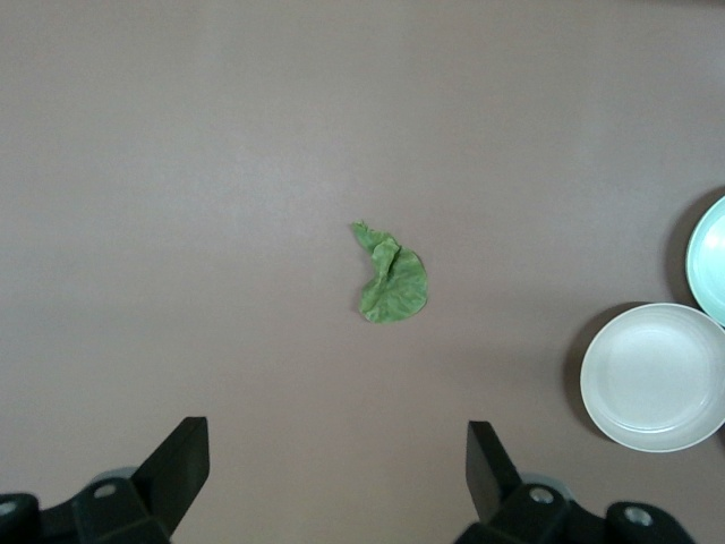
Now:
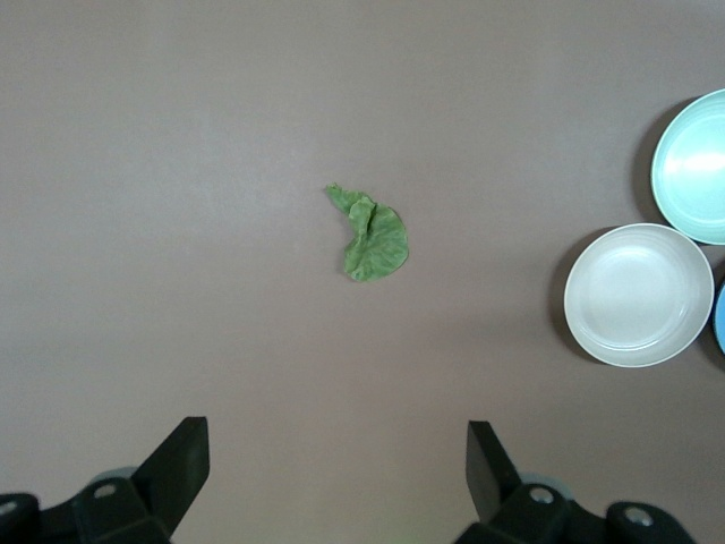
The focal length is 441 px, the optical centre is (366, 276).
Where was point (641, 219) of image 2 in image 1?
[671, 298]
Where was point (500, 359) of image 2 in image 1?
[506, 421]
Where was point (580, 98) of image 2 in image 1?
[622, 168]
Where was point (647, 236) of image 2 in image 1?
[677, 317]
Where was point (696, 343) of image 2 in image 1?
[715, 437]
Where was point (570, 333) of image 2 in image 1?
[582, 404]
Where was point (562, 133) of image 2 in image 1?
[599, 200]
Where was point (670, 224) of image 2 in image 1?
[701, 309]
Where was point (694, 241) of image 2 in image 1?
[723, 329]
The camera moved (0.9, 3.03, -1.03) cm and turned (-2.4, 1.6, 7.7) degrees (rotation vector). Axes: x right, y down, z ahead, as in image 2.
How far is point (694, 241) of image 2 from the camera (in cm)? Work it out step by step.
In image 1: (723, 329)
Lens distortion: small
Without the rotation = (723, 329) rotated by (2.4, -1.6, -7.7) degrees = (705, 263)
Disparity in y = 263 - 241 = 22 px
Pixels from centre = 263 - 276 = -13 px
Depth = (focal length * move down - pixels from centre * move ahead) / disparity = (441 * 3.03 - (-13) * (-1.03)) / 22 = (1336.23 - 13.39) / 22 = 1322.84 / 22 = 60.1 cm
